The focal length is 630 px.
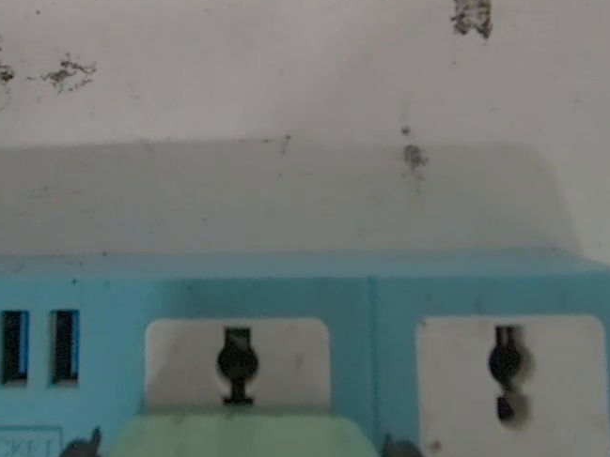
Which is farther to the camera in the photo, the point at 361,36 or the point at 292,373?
the point at 361,36

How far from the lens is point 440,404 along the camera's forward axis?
0.408ft

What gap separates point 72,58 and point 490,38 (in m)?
0.100

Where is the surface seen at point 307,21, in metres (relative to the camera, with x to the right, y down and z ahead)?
(0.000, -0.047, 0.148)

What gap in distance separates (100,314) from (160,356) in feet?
0.044

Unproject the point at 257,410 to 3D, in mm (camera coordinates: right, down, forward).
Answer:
(-9, 30, 121)

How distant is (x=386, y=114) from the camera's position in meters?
0.151

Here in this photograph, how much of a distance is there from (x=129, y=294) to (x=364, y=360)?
45mm

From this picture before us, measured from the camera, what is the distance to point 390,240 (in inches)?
6.00

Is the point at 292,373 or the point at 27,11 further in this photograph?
the point at 27,11

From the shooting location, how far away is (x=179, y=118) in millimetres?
147

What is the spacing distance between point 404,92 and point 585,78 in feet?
0.140

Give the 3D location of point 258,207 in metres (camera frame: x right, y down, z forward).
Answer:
(-0.011, -0.005, 0.150)

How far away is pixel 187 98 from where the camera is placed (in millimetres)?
147

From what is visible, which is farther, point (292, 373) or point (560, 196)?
point (560, 196)

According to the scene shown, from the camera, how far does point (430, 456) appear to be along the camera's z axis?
0.409 feet

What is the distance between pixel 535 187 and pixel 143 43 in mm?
98

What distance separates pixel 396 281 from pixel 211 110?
5.8 centimetres

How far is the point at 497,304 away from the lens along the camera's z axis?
124mm

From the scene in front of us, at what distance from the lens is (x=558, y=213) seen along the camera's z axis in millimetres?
155

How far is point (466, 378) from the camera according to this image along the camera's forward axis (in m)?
0.124
